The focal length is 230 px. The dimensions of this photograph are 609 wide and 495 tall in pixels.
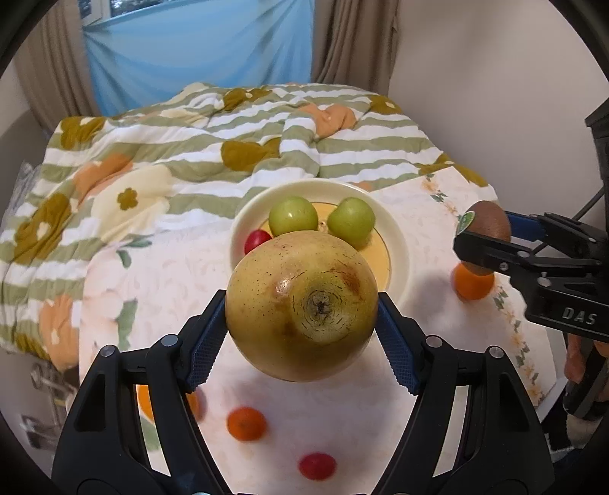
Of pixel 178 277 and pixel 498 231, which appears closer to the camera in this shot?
pixel 498 231

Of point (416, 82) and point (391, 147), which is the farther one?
point (416, 82)

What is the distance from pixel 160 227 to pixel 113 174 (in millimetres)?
333

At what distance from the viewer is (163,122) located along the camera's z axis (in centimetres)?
65.7

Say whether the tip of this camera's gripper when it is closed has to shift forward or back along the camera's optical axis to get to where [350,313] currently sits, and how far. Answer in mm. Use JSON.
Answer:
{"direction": "back", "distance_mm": 50}

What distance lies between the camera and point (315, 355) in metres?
0.07

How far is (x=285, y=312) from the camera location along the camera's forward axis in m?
0.07

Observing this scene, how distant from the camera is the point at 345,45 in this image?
958 mm

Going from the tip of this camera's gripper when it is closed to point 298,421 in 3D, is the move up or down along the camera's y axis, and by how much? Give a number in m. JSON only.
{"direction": "down", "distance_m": 0.140}

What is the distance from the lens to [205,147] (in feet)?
2.04

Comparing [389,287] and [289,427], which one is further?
[389,287]

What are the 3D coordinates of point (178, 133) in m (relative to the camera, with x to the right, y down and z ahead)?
(-0.426, -0.337, 0.667)

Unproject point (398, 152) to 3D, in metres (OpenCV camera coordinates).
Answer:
(0.318, -0.268, 0.711)

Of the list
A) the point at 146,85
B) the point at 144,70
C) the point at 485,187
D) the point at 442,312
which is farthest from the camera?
the point at 146,85

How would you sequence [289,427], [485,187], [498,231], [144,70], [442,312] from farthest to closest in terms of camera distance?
[144,70] > [485,187] > [442,312] > [289,427] > [498,231]

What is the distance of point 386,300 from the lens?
0.10 metres

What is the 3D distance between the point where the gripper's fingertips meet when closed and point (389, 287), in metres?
0.14

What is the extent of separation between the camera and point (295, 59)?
1124 millimetres

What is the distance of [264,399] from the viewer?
177 mm

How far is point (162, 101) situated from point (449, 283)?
1539 millimetres

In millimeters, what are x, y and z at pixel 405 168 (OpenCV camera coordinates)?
(288, -182, 599)

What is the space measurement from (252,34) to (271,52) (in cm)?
16.5

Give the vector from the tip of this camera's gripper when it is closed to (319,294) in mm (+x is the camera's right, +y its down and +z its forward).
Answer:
(6, -14, -52)

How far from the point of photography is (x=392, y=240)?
265mm

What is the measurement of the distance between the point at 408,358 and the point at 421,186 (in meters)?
0.36

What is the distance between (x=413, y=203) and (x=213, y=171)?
0.51 metres

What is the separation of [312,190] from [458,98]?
2.978 feet
